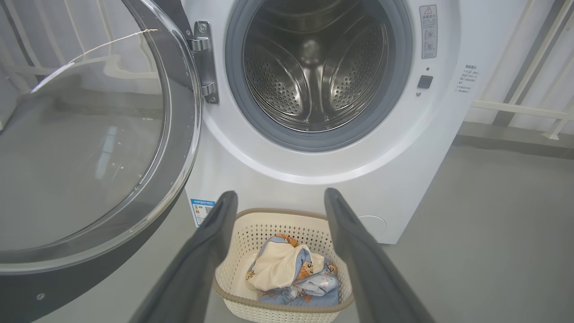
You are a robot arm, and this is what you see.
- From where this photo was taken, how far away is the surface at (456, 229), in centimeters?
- 69.0 centimeters
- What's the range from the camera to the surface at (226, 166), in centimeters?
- 48.9 centimeters
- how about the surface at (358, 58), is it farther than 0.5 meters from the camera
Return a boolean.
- false
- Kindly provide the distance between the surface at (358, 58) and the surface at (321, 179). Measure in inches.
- 10.2 inches
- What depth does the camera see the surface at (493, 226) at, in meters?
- 0.708 meters
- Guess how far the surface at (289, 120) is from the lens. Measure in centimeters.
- 48.0 centimeters
